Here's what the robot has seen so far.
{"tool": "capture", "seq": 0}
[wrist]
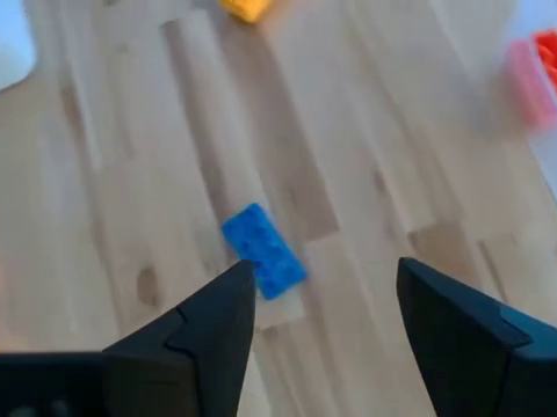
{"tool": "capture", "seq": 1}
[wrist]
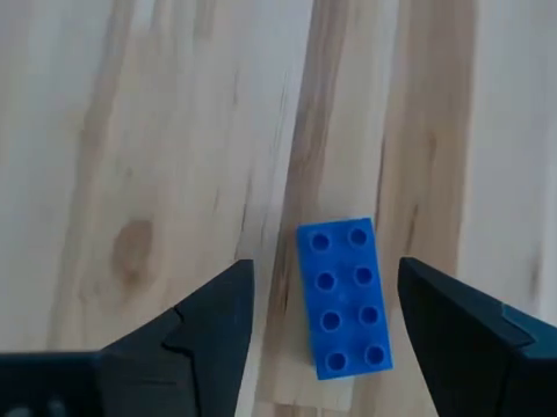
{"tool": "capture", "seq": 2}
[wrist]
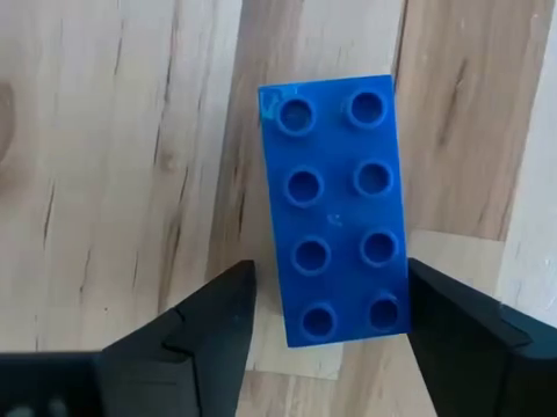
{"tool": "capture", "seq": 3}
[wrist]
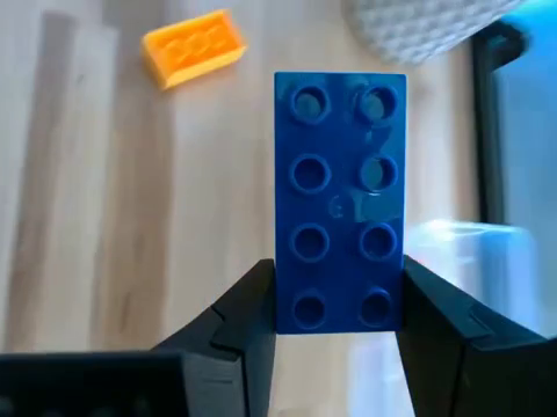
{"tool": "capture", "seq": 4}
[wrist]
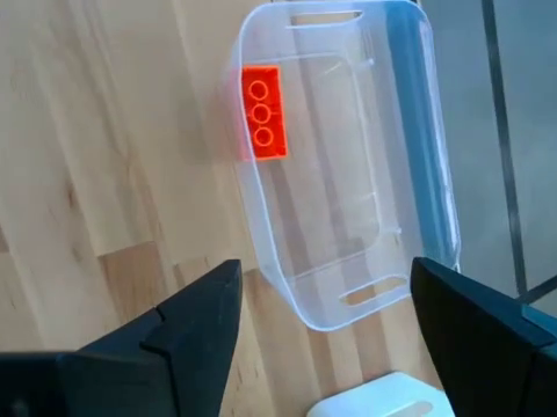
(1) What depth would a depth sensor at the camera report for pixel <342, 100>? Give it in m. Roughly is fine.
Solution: 0.33 metres
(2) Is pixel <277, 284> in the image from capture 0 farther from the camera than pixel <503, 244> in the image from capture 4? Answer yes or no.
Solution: no
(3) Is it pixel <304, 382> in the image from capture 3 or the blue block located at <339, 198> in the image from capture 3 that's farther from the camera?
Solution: pixel <304, 382> in the image from capture 3
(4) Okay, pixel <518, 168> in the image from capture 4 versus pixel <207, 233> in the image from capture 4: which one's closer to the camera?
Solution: pixel <207, 233> in the image from capture 4
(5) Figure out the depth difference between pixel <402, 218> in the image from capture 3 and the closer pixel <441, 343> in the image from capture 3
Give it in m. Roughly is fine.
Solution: 0.02 metres
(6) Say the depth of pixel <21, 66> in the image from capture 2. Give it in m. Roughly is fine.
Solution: 0.11 metres
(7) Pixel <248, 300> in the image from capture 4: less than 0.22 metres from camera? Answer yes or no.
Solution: no
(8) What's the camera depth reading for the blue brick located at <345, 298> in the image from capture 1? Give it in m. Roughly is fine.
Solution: 0.16 metres
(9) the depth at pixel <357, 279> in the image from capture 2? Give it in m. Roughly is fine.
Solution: 0.09 metres
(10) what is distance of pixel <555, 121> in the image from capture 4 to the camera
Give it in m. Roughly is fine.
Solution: 1.79 metres
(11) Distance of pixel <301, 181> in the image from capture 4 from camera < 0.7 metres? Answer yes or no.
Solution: yes
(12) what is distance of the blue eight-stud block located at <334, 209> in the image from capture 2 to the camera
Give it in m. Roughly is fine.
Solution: 0.09 metres
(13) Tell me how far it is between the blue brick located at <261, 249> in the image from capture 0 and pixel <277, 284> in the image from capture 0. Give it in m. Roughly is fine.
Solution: 0.03 metres
